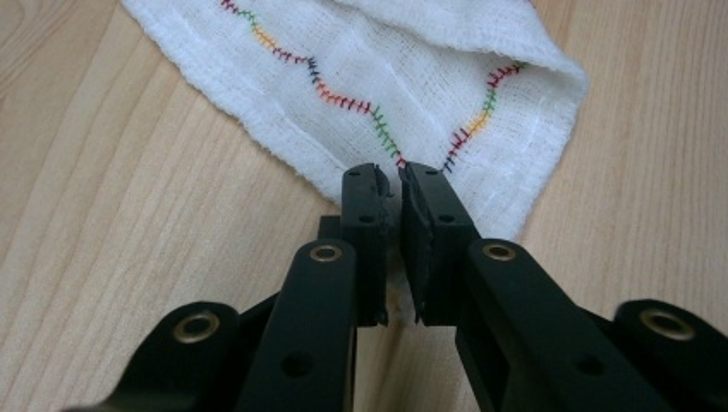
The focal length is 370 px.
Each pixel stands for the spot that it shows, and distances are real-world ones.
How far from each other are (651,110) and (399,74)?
88 mm

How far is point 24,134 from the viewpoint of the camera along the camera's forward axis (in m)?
0.120

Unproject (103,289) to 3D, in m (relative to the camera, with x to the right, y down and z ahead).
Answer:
(-0.073, 0.024, 0.105)

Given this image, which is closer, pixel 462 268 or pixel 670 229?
pixel 462 268

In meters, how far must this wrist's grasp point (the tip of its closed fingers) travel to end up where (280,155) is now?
0.043

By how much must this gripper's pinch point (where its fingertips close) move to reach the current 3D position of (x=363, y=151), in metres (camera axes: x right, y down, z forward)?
(-0.010, -0.023, 0.000)

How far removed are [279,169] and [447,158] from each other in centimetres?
5.2

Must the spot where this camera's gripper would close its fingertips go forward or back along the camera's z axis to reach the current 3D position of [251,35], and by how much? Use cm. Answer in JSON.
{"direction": "forward", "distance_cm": 2.0}

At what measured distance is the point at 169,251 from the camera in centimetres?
10.8

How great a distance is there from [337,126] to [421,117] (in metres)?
0.029

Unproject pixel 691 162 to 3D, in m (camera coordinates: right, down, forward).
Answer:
(0.108, -0.014, 0.121)

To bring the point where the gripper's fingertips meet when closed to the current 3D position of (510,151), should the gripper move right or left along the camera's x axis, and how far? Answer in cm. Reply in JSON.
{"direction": "right", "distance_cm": 3.8}

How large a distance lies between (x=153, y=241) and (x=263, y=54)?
73mm

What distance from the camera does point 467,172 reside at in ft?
0.350

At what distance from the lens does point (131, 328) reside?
101mm

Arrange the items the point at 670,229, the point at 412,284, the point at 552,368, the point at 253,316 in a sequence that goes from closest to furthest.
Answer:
1. the point at 552,368
2. the point at 253,316
3. the point at 412,284
4. the point at 670,229

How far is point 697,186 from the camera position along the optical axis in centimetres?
11.9

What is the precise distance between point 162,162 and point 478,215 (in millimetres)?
98

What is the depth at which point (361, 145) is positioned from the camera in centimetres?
11.5

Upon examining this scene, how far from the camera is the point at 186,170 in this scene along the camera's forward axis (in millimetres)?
117

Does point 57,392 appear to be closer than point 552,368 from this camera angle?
No

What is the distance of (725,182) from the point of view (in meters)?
0.119

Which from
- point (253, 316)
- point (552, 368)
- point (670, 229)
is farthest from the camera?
point (670, 229)

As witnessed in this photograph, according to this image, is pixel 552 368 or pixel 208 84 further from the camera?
pixel 208 84

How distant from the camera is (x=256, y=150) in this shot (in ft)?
0.393

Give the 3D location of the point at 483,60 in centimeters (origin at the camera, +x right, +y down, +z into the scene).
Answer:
(4.1, -5.0, 12.7)

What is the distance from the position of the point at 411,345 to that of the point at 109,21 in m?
0.155
